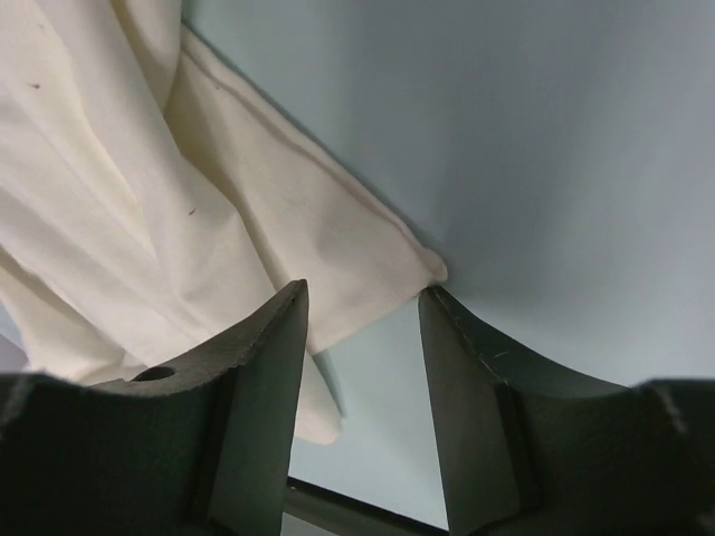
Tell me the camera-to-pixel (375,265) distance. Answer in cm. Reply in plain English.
Pixel (375,265) sits about 14.2 centimetres away.
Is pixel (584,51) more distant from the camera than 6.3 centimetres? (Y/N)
Y
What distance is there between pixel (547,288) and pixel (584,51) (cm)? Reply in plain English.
~5.8 centimetres
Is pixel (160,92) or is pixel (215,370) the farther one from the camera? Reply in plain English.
It's pixel (160,92).
